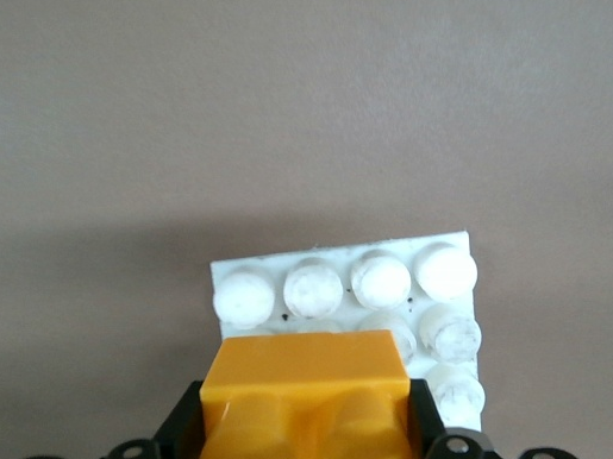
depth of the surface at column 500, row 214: 22.8 cm
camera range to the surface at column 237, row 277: 21.1 cm
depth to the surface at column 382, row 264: 20.9 cm
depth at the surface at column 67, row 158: 22.2 cm
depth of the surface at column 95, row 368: 23.8 cm
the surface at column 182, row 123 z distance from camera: 22.0 cm
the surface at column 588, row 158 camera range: 22.4 cm
